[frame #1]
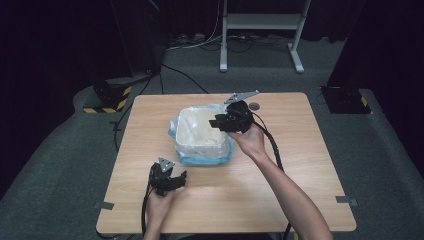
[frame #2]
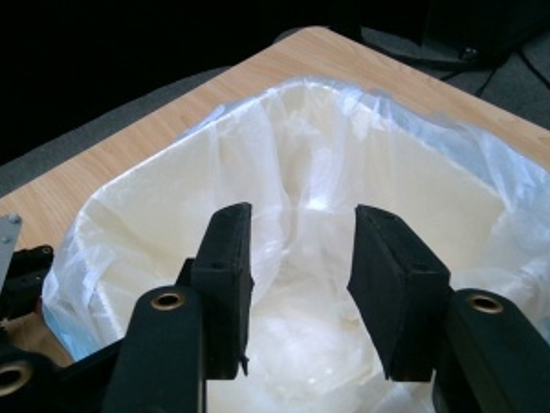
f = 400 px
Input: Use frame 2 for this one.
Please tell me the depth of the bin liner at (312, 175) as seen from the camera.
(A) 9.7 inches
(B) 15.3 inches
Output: (A) 9.7 inches
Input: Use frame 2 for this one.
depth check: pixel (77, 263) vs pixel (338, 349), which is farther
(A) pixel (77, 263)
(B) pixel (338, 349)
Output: (B) pixel (338, 349)
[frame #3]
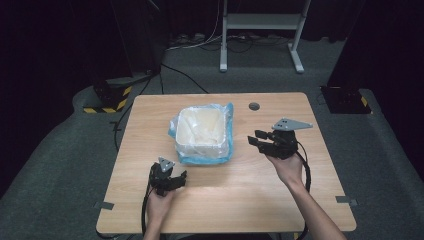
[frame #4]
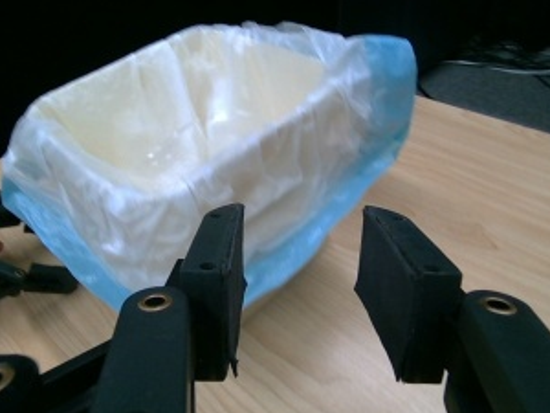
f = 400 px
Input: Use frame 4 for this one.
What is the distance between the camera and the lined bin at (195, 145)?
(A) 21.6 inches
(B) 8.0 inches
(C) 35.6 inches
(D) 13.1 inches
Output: (D) 13.1 inches
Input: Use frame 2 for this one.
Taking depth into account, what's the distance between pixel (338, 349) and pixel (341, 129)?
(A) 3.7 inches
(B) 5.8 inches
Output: (B) 5.8 inches
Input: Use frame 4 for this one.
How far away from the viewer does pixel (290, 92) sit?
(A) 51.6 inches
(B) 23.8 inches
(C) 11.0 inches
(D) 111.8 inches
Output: (C) 11.0 inches
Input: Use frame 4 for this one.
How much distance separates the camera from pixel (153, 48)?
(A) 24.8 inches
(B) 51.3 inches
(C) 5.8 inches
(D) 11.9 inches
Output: (D) 11.9 inches
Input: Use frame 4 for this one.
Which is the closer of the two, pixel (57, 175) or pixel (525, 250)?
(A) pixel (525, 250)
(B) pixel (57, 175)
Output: (B) pixel (57, 175)
